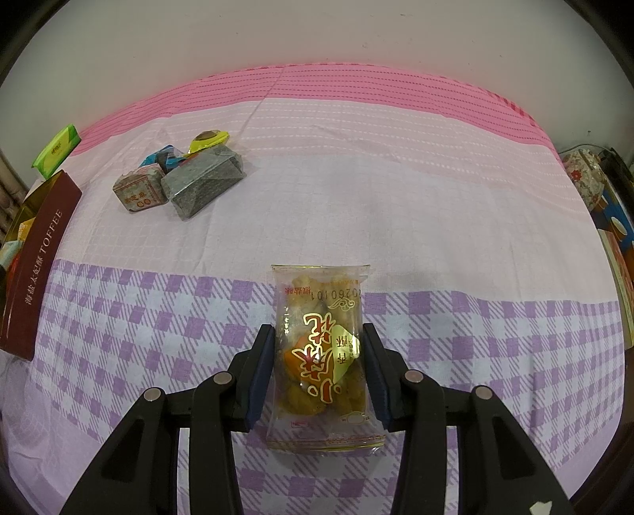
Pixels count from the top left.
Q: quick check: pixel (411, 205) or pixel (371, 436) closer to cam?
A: pixel (371, 436)
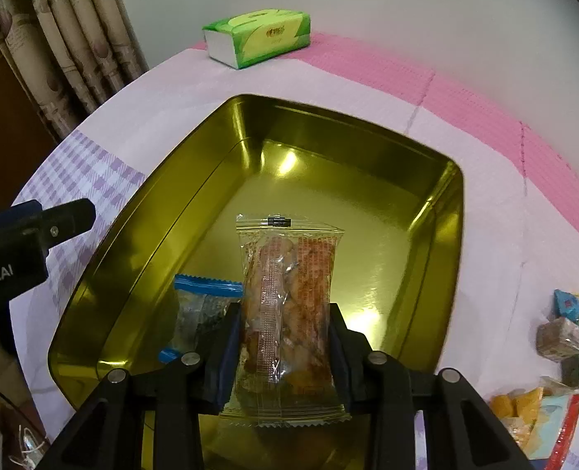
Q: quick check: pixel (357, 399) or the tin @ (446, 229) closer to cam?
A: pixel (357, 399)
